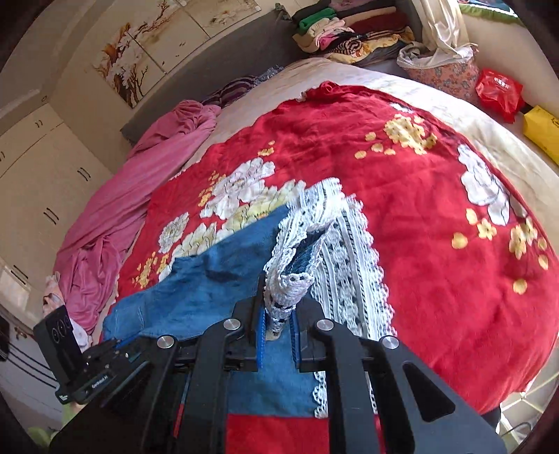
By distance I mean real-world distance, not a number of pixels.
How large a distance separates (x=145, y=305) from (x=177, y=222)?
0.762 ft

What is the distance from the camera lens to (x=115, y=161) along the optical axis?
7.246ft

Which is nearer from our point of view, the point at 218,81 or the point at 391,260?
the point at 391,260

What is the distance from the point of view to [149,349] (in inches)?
2.37

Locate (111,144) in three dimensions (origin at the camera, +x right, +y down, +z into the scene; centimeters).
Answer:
(-218.8, -112.5, 202.9)

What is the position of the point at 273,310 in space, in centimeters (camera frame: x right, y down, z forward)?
(-0.2, 3.7, 9.3)

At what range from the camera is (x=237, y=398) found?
0.160 m

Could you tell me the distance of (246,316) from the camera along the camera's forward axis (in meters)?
0.087

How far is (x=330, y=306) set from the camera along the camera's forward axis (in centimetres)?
17.3

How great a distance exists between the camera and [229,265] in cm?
25.2

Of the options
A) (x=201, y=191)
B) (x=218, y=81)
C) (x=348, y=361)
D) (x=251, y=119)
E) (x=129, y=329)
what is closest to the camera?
(x=348, y=361)

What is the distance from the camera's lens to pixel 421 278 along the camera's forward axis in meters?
0.143

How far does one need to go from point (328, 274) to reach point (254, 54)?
6.861ft

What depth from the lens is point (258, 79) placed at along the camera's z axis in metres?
1.536

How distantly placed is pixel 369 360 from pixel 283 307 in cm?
4.3

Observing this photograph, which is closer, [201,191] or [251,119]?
[201,191]

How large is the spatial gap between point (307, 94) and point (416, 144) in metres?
0.427
